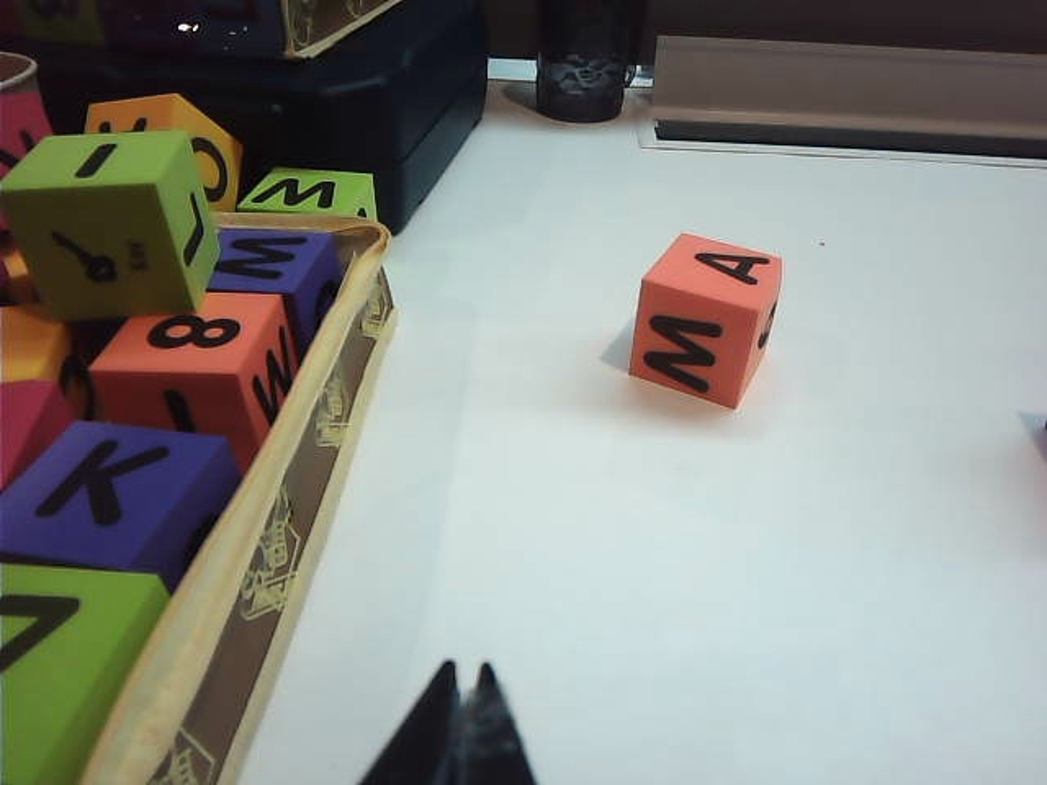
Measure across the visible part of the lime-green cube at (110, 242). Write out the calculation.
Physical size: about 6.8 cm
Edges: (103, 133), (115, 316)
Size in the image = sqrt((115 - 103)^2 + (316 - 133)^2) = 183 px
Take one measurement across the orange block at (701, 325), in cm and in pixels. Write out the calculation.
Physical size: about 7.0 cm
Edges: (684, 393), (722, 242)
Size in the image = sqrt((722 - 684)^2 + (393 - 242)^2) = 156 px
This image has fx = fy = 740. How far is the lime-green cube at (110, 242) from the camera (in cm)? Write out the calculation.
Distance = focal length * physical size / size in the image = 740 * 6.8 / 183 = 27.5 cm
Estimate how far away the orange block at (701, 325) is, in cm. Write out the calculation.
Distance = focal length * physical size / size in the image = 740 * 7.0 / 156 = 33.2 cm
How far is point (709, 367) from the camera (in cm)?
31.8
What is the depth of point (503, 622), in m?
0.235
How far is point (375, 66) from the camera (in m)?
0.403
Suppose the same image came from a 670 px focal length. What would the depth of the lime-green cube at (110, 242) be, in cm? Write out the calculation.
Distance = focal length * physical size / size in the image = 670 * 6.8 / 183 = 24.9 cm
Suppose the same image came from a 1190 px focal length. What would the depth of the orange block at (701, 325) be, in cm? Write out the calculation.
Distance = focal length * physical size / size in the image = 1190 * 7.0 / 156 = 53.4 cm
